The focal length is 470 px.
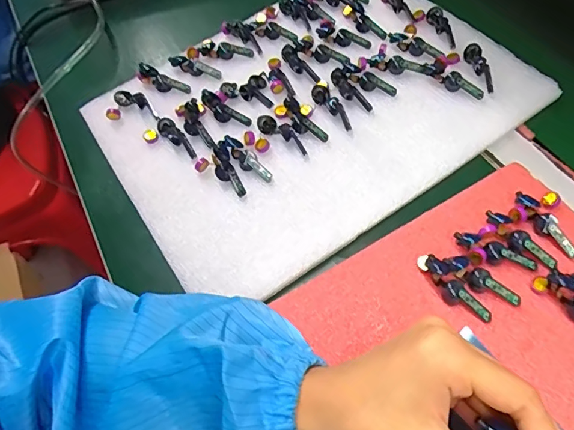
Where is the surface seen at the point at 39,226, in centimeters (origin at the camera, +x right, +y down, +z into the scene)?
(-45.9, 2.1, 89.3)

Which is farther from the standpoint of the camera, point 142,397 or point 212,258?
point 212,258

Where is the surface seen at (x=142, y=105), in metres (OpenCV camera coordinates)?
(-0.132, -0.101, 0.437)

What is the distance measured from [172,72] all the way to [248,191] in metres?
0.17

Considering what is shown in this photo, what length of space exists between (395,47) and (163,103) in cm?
22.3

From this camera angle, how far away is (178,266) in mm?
349

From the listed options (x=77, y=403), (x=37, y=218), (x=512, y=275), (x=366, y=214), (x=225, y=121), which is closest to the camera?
(x=77, y=403)

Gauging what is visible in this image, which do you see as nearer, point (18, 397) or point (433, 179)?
point (18, 397)

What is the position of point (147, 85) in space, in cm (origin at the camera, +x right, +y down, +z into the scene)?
(-13.2, -12.3, 45.0)

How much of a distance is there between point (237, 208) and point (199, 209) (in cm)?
3.1

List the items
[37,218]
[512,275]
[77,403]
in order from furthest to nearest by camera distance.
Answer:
[37,218] → [512,275] → [77,403]

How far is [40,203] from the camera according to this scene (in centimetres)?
85.9

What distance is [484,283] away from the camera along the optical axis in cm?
29.5

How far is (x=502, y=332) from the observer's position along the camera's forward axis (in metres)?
0.29

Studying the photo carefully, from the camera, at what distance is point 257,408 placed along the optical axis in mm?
219

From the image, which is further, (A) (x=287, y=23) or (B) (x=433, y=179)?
(A) (x=287, y=23)

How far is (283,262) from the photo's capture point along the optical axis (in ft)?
1.10

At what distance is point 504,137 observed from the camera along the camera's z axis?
14.48 inches

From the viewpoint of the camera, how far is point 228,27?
470mm

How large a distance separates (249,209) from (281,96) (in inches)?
4.62

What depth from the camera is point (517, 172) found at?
34.6 cm

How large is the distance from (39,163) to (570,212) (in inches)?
37.26

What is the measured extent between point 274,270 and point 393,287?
3.32 inches
